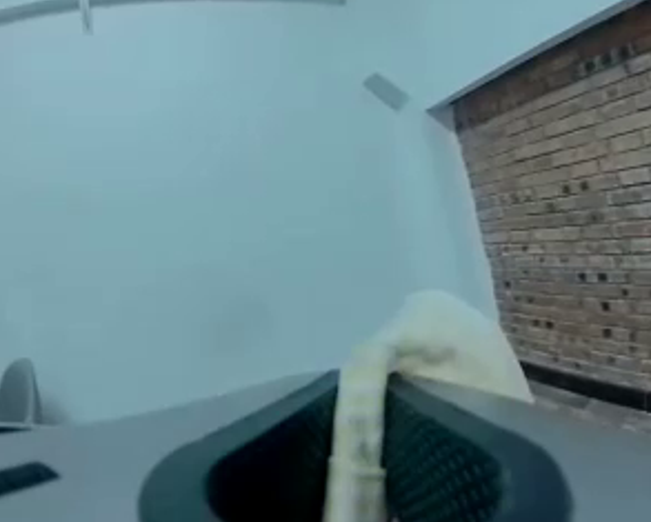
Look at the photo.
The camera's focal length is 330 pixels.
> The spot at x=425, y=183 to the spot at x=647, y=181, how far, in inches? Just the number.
34.8
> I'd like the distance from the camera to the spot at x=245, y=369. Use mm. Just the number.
1283
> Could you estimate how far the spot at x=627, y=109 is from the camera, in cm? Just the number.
71.7
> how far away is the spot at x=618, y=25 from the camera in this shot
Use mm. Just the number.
633
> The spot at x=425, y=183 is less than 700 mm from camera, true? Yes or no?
No
